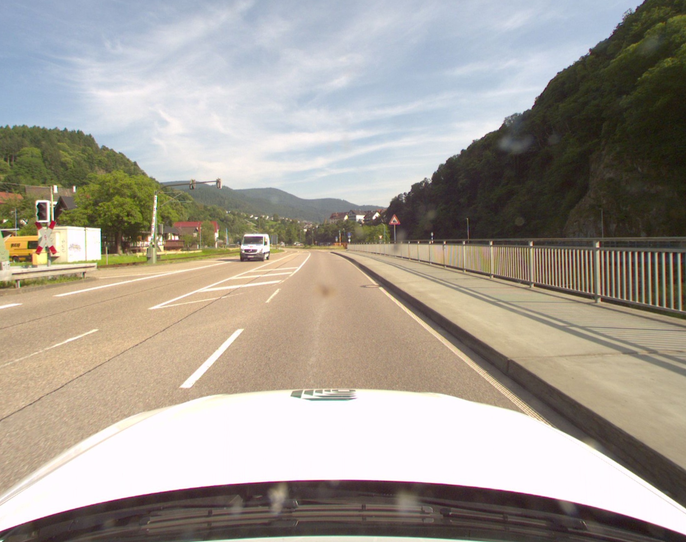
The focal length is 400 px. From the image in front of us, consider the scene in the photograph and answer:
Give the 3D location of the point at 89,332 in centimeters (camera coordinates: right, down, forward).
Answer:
(-441, 105, 670)

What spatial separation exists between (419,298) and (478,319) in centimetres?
248

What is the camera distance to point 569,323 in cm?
630

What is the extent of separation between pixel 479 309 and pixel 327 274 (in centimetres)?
1145

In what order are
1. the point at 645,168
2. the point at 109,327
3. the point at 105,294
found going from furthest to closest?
1. the point at 645,168
2. the point at 105,294
3. the point at 109,327

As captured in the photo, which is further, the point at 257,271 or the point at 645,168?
the point at 645,168

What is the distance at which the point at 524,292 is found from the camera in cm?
950

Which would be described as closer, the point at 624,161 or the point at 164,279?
the point at 164,279

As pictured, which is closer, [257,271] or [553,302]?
[553,302]

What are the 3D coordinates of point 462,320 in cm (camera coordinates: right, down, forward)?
(194, 79, 681)

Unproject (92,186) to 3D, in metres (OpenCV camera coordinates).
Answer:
(-35.37, -11.76, 52.80)

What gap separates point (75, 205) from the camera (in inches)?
2030

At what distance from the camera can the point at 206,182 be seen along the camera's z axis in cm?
2843

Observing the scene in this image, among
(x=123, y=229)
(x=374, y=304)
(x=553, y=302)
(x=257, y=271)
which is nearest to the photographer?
(x=553, y=302)

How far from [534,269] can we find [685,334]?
15.8ft

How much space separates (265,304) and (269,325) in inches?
96.2

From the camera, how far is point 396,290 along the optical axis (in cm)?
1160

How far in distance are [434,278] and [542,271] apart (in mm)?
3817

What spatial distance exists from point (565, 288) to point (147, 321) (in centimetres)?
861

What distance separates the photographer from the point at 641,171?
3052 inches

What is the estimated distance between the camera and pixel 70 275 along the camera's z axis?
48.2ft

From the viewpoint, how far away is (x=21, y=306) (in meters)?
9.46

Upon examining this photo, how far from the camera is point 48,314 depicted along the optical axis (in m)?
8.30
